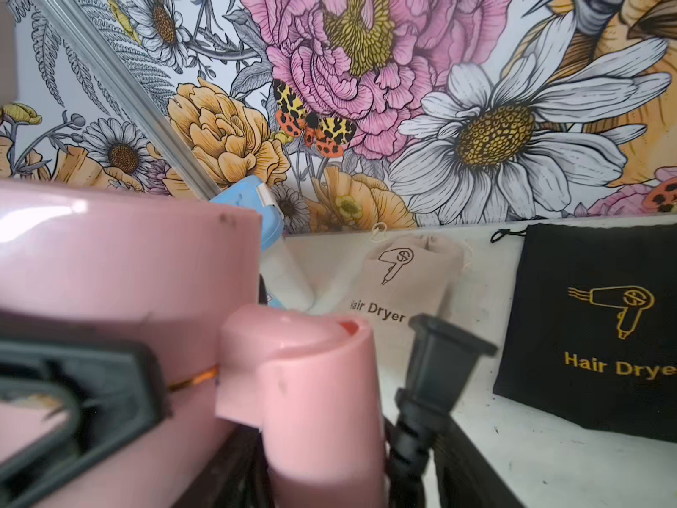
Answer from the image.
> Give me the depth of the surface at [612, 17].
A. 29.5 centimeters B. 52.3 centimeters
A.
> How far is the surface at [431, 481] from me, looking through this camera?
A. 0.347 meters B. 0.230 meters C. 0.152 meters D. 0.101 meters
B.
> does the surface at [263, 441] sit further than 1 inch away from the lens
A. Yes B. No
A.
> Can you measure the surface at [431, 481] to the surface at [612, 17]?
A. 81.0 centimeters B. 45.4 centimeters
B.
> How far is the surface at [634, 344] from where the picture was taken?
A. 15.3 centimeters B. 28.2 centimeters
B.
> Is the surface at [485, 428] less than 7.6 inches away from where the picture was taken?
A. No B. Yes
A.
